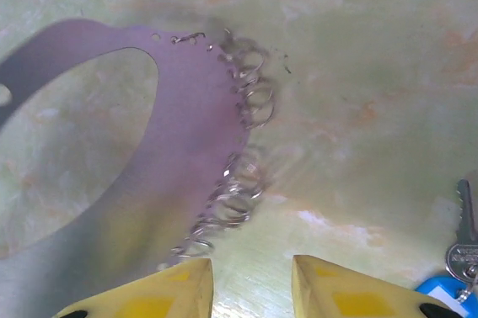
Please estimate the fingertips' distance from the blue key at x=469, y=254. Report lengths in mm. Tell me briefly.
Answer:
About 99 mm straight-line.
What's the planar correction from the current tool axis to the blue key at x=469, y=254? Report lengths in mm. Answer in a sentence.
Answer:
You'd move 90 mm right and 25 mm down.
